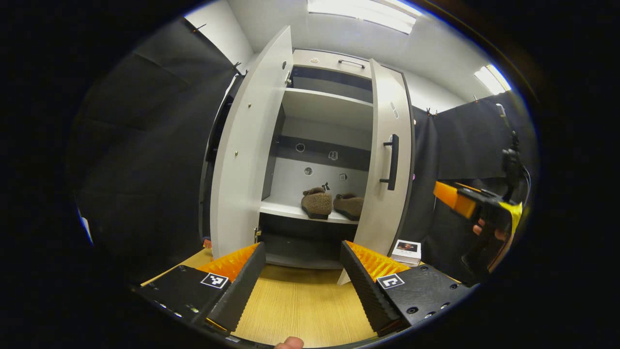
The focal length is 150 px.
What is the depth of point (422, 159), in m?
1.062
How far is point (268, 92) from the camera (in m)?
0.338
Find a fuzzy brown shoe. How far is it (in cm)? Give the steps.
Position in the image: (317, 199)
Edges: (301, 203), (331, 203)
Apparent span = 331 - 301 = 30 px
Real span ≈ 9.0 cm
Distance from the camera = focal length × real span / apparent span = 150 × 9.0 / 30 = 45.0 cm
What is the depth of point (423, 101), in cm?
113.6
